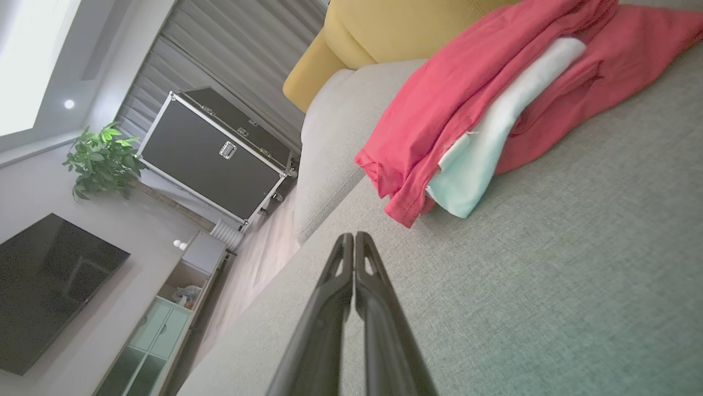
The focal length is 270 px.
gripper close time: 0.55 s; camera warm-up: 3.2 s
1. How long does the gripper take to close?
0.55 s
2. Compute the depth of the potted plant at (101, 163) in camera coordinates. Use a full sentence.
The camera is separated from the potted plant at (101, 163) by 2.56 metres.
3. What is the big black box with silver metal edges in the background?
It is a hard equipment case, like a flight case.
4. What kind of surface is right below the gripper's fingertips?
It is a light grey fabric surface.
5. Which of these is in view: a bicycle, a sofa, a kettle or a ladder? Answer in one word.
Sofa
